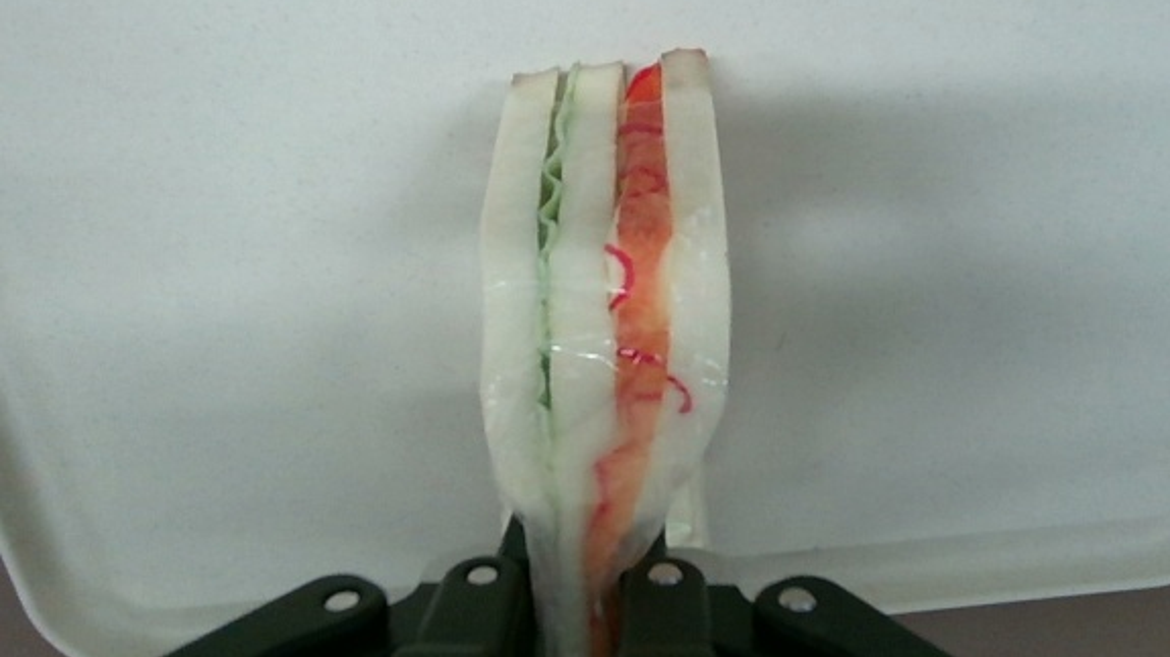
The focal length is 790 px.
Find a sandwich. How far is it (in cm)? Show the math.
Pixel: (605, 350)
Edges: (481, 393), (725, 393)
Size in the image = 725 − 481 = 244 px
True size ≈ 4.4 cm
Distance from the camera = focal length × true size ÷ size in the image = 790 × 4.4 ÷ 244 = 14.2 cm
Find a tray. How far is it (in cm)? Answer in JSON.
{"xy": [1018, 169], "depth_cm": 21.1}
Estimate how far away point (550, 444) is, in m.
0.14
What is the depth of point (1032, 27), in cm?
19.9
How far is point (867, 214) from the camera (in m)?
0.21
